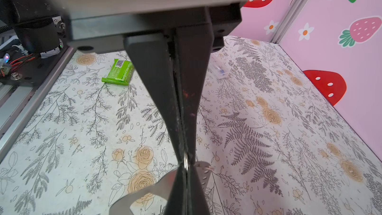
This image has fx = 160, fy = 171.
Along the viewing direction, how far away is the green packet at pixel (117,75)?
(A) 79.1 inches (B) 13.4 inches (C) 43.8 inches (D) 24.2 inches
B
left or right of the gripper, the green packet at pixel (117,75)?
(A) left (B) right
A
